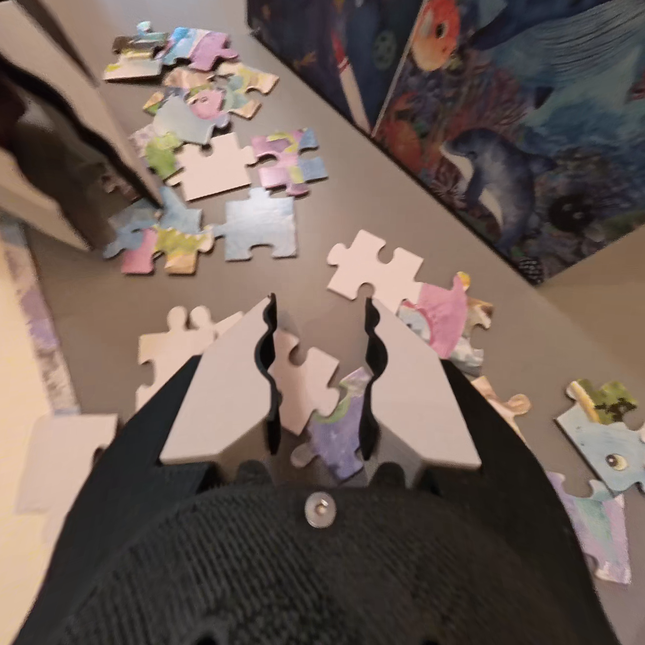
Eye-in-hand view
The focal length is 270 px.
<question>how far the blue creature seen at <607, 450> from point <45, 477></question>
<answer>Approx. 30.3 centimeters</answer>
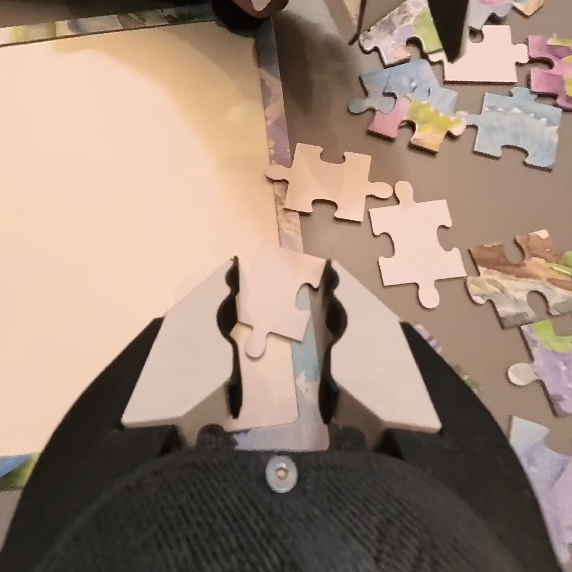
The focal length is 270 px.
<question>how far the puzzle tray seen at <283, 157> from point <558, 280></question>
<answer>Approx. 17.0 centimeters</answer>
